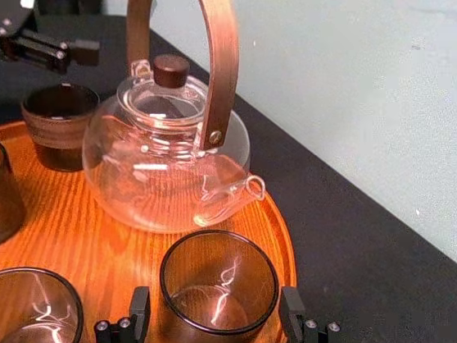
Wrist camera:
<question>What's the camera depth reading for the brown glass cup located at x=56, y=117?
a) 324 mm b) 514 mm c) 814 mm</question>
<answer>a</answer>
